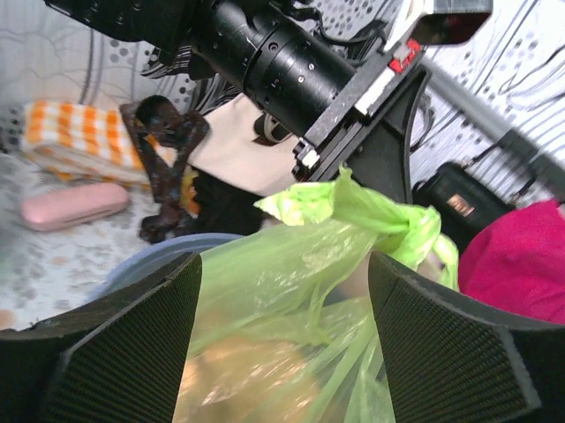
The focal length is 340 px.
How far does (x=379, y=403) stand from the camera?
14.1cm

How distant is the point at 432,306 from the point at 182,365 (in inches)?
3.49

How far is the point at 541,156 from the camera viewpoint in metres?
0.547

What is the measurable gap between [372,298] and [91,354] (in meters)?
0.104

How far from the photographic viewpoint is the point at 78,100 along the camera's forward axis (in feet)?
2.144

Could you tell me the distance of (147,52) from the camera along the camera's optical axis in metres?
0.640

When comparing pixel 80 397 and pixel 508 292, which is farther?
pixel 508 292

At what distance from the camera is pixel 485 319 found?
70 mm

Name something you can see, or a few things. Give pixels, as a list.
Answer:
- bag (291, 273)

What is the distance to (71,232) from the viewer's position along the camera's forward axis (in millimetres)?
542

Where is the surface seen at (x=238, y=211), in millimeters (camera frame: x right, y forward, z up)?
(-86, 658, 10)

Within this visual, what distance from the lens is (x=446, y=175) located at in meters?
0.638

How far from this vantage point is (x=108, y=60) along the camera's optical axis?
2.039 ft

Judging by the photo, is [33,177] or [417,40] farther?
[33,177]

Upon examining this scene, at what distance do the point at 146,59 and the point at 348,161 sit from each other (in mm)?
578

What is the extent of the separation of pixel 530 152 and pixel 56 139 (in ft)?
2.501

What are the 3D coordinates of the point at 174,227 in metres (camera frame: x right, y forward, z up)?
(-0.196, 0.613, -0.020)

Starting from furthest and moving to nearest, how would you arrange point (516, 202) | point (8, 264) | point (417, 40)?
point (516, 202), point (8, 264), point (417, 40)
